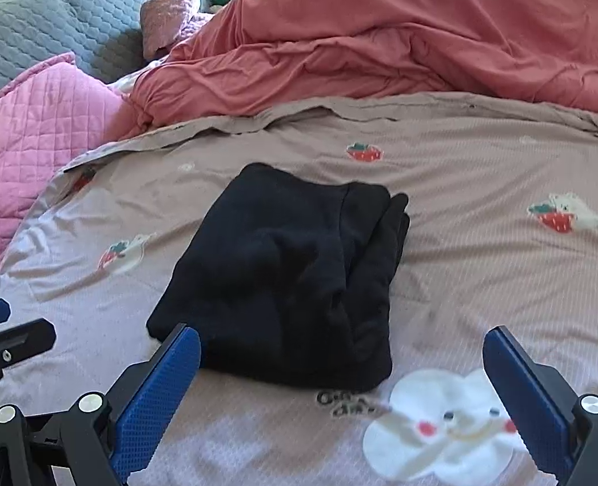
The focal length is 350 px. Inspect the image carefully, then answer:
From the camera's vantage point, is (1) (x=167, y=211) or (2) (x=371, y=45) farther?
(2) (x=371, y=45)

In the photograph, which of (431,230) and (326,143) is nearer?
(431,230)

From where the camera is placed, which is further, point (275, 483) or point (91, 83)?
point (91, 83)

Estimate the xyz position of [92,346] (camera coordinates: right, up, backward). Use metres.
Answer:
(-0.227, -0.112, -0.322)

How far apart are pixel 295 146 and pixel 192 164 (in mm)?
185

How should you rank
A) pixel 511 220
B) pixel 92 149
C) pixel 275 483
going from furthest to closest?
pixel 92 149 > pixel 511 220 > pixel 275 483

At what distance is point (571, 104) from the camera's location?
46.3 cm

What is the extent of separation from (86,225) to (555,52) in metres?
0.96

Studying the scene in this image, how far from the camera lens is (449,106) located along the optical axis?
547 mm

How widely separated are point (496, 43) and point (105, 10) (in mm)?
1273

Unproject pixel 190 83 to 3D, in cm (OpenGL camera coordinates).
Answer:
(-24.8, 34.6, -69.4)

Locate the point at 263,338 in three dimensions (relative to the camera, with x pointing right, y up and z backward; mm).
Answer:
(-28, -72, -260)

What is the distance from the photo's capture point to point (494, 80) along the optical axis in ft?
1.71

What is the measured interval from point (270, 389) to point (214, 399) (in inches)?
1.85

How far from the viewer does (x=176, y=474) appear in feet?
0.68

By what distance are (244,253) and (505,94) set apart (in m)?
0.55

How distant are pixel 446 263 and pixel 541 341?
126 mm

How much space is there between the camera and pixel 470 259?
0.32 meters

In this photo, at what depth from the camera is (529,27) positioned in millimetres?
508

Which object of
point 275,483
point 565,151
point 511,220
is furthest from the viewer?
point 565,151

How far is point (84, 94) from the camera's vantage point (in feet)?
2.39

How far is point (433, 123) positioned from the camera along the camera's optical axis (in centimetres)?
53.0

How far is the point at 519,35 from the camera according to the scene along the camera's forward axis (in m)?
0.52
